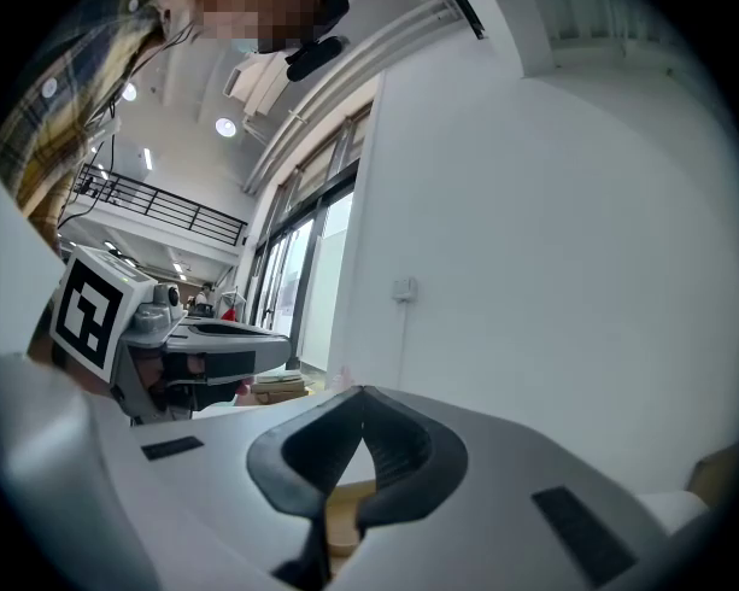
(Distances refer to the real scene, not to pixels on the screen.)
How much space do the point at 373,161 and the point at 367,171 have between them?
4.56 inches

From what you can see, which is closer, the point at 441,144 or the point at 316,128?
the point at 441,144

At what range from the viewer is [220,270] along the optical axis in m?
4.35

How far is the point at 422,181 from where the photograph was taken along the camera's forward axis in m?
0.74

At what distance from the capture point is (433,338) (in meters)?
0.56

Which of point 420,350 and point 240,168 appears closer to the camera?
point 420,350

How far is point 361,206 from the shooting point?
3.155 ft

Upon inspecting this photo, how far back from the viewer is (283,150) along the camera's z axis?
3.34 meters

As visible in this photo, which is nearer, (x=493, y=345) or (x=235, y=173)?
(x=493, y=345)

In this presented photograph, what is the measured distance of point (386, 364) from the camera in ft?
2.14

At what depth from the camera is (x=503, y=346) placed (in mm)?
420

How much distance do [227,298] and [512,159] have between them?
3.48 meters

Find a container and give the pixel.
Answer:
[342, 511]

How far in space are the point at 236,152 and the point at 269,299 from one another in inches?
203.82

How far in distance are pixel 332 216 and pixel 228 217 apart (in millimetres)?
4125

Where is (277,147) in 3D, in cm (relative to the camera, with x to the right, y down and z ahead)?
(-211.9, -342.9, 325.0)

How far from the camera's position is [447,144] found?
680 mm

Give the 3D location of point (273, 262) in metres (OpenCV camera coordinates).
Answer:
(-1.573, -0.541, 2.736)
